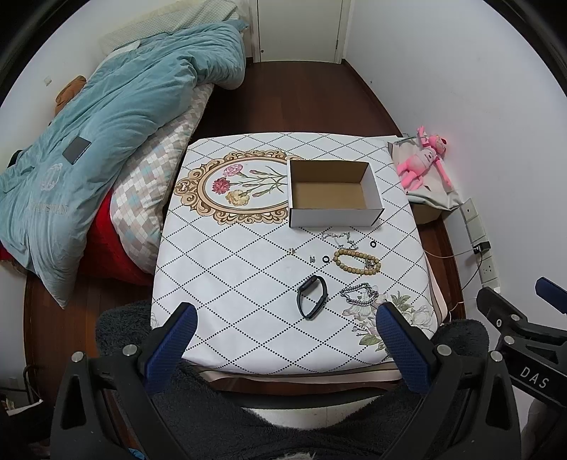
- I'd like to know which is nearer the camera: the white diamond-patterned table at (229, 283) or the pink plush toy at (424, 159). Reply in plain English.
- the white diamond-patterned table
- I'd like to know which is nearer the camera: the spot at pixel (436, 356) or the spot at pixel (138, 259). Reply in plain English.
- the spot at pixel (436, 356)
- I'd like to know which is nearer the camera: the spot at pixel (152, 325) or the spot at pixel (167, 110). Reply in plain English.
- the spot at pixel (152, 325)
